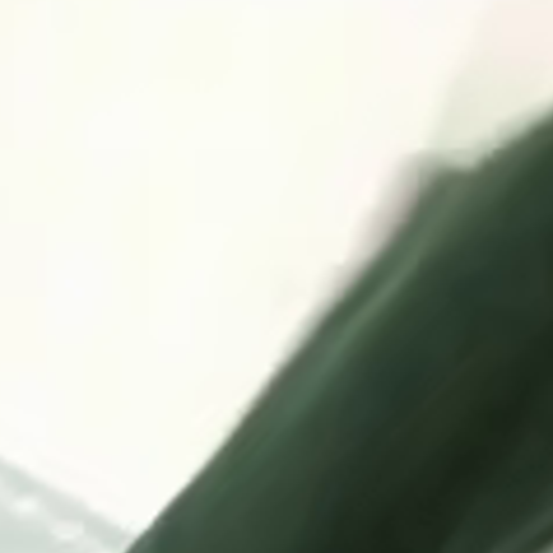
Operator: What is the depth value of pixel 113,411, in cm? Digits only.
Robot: 53.8
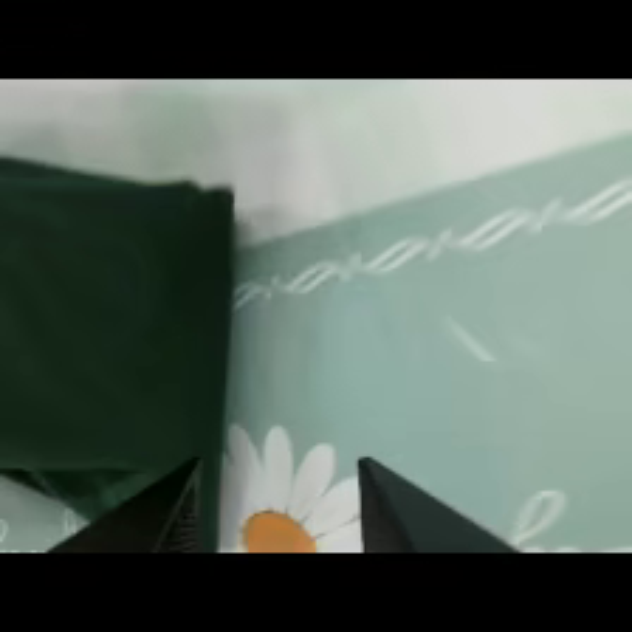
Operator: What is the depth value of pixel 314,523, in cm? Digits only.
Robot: 27.7
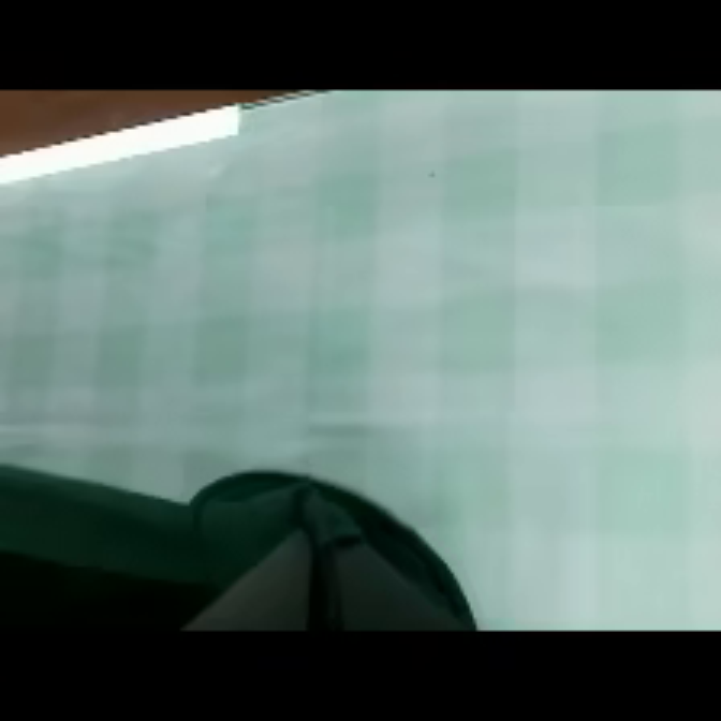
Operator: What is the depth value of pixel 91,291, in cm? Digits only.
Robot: 52.4
